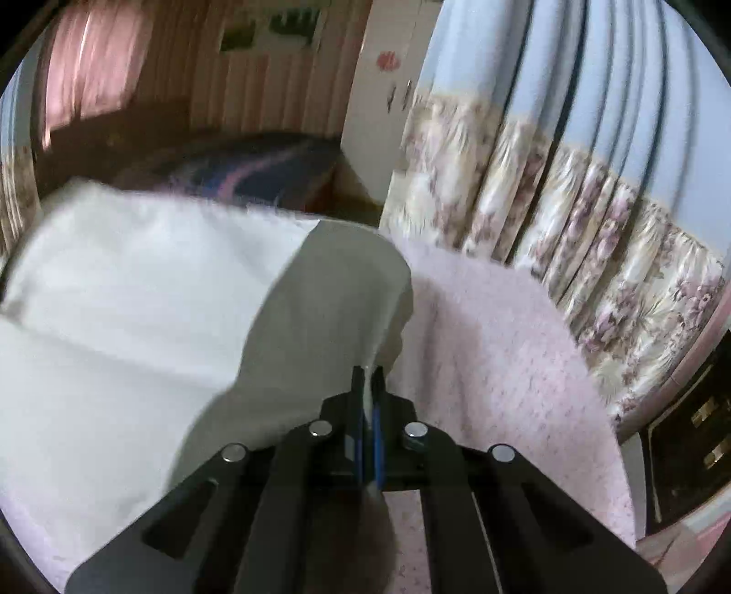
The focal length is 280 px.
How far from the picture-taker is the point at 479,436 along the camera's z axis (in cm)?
17.9

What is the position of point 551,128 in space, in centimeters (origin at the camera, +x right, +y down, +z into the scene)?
(27.6, -25.8, 29.7)

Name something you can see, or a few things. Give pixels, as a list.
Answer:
- dark cabinet (694, 434)

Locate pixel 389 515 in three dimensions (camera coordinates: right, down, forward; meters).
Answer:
(0.012, 0.123, 0.128)

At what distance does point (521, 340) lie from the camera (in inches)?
10.95

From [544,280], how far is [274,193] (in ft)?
3.556

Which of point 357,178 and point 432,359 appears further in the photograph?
point 357,178

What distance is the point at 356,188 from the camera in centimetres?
238.4

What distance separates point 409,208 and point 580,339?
1.343ft

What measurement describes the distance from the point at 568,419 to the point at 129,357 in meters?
0.366

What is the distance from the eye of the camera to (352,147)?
2.165m

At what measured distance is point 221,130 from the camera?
2.351 m

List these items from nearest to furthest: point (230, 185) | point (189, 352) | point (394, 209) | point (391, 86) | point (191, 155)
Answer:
1. point (189, 352)
2. point (394, 209)
3. point (230, 185)
4. point (191, 155)
5. point (391, 86)

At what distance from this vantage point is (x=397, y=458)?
0.071 m

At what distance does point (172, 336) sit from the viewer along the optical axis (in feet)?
0.545

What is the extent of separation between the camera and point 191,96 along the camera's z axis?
224.4 cm

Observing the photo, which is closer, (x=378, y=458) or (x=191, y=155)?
(x=378, y=458)

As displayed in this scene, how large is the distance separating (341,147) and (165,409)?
2435 mm
